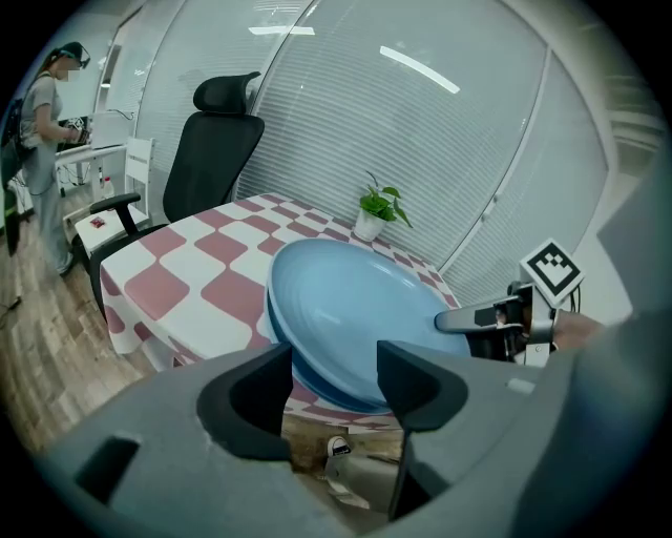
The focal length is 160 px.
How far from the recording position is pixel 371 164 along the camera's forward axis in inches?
21.48

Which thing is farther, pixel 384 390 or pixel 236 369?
pixel 384 390

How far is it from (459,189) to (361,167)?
0.43 metres

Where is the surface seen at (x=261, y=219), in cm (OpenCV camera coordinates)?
(-19.1, -12.2, 37.7)

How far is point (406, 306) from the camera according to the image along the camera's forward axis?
18.4 centimetres

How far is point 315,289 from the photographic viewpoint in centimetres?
19.0

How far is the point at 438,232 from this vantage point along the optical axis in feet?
2.11

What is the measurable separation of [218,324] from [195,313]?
0.103ft

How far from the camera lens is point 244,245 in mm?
269

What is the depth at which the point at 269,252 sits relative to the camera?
0.28 metres

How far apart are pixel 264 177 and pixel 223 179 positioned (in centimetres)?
22.4

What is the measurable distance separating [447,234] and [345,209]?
48.6 cm

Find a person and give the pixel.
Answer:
(43, 158)

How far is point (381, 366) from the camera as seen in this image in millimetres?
81

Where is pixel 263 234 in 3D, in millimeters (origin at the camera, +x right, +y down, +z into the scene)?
(-158, -68, 322)

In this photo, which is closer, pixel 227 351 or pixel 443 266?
pixel 227 351

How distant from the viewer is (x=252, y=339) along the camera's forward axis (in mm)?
151

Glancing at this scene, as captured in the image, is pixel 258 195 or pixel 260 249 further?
pixel 258 195
